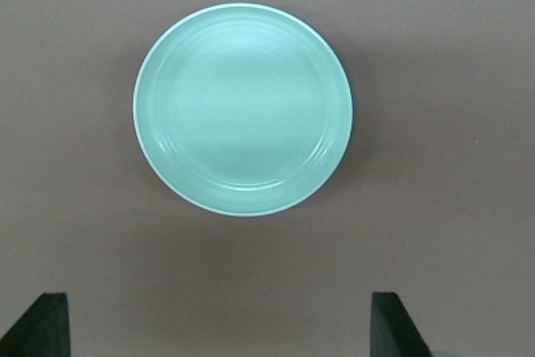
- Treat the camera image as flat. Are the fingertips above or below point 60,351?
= above
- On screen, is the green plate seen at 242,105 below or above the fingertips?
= above
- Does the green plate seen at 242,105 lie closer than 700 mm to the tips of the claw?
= yep
